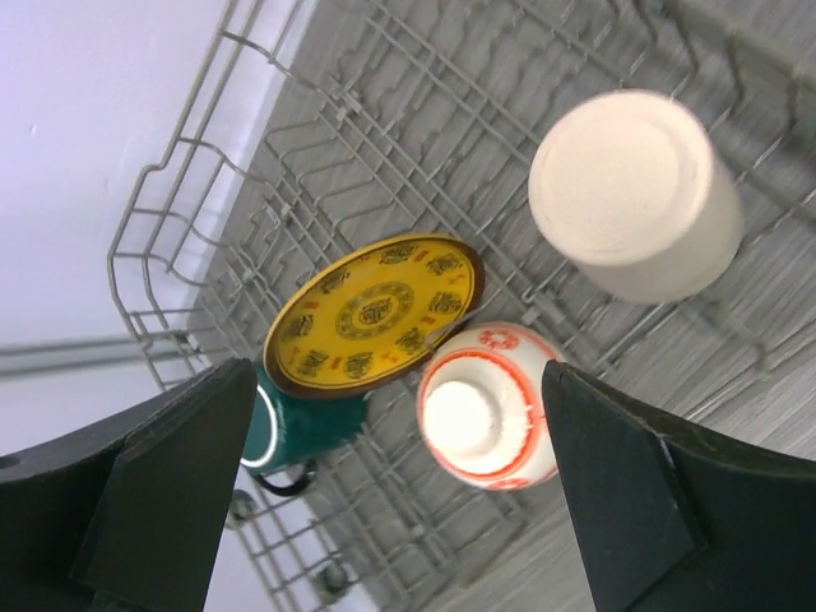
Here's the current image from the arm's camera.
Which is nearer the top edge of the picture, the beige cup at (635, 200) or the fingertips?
the beige cup at (635, 200)
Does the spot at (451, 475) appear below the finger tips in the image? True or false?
true
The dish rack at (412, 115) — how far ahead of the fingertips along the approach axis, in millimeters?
about 276 mm
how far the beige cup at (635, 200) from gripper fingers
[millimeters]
about 97 mm
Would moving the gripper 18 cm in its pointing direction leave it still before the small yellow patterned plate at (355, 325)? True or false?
false
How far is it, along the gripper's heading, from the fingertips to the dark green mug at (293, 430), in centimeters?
about 8.1 cm
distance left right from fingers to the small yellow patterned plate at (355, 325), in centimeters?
left by 3.1 cm
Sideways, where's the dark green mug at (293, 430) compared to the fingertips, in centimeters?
left by 7.8 cm
